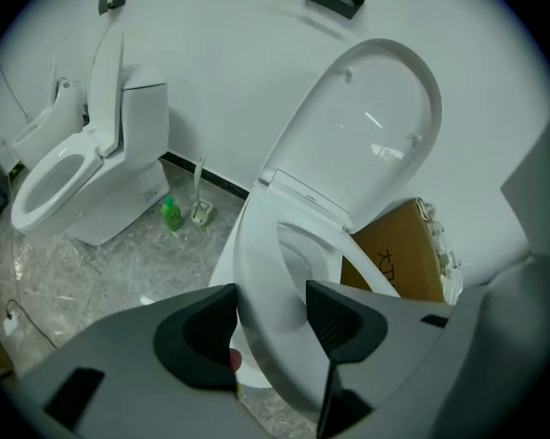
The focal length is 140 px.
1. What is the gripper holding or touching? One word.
Seat
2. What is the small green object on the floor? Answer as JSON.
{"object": "bottle"}
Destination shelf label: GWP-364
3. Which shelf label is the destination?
GWP-364
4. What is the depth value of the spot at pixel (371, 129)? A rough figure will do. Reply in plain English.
I'd estimate 286 millimeters.
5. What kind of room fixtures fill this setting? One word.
Toilets
